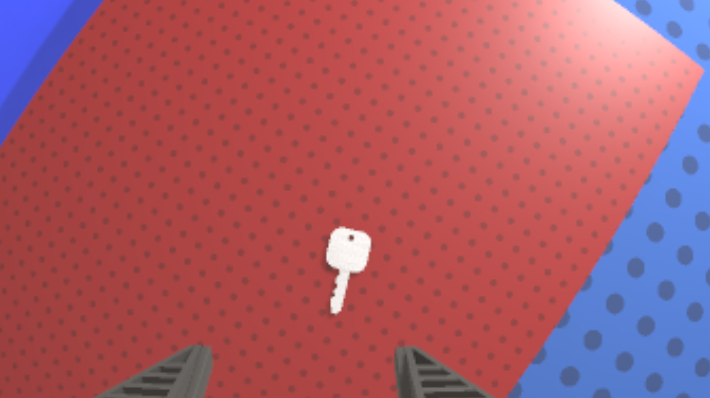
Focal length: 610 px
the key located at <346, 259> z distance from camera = 40.2 cm
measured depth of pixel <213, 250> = 40.9 cm
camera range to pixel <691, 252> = 39.7 cm
